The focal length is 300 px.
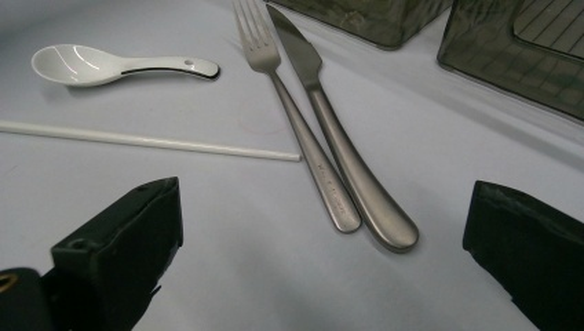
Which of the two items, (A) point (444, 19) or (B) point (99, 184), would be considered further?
(A) point (444, 19)

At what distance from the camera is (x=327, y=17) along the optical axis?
0.231 m

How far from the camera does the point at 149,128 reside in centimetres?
19.2

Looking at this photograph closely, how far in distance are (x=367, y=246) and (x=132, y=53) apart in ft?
0.796

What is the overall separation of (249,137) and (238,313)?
3.75 inches

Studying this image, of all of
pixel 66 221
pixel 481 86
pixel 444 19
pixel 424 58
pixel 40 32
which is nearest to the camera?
pixel 66 221

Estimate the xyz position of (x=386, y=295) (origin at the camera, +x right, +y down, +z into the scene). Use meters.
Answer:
(0.038, 0.052, 0.118)

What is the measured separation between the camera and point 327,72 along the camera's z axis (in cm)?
20.4

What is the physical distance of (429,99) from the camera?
0.178m

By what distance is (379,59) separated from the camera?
0.205 meters

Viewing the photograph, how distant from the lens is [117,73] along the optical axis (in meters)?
0.219

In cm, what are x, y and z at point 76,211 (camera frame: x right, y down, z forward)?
(-11.7, 2.5, 16.1)

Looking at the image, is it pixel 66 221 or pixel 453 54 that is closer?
pixel 66 221

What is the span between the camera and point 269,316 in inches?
4.69

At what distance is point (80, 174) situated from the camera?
0.177 m

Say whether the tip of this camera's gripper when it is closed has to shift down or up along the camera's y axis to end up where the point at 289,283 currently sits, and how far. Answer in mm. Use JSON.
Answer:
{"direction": "down", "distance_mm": 43}

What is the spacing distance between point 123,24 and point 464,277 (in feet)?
1.099

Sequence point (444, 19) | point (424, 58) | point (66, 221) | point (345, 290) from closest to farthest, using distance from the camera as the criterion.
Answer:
point (345, 290)
point (66, 221)
point (424, 58)
point (444, 19)

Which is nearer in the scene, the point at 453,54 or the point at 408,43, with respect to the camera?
the point at 453,54

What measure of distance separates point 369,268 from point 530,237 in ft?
0.221

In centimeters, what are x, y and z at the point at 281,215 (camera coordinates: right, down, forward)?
(-0.5, 2.4, 14.5)

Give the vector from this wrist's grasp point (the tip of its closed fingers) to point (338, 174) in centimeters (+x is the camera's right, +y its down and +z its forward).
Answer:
(1.5, -0.2, 4.2)

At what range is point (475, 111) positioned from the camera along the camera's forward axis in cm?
16.9

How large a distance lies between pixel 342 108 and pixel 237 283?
4.51 inches

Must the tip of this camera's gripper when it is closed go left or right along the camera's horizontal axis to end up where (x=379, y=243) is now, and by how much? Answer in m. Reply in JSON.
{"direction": "right", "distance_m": 0.030}

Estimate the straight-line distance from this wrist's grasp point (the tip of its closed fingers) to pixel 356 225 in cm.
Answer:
3.7

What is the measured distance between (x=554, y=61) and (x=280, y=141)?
14.4 centimetres
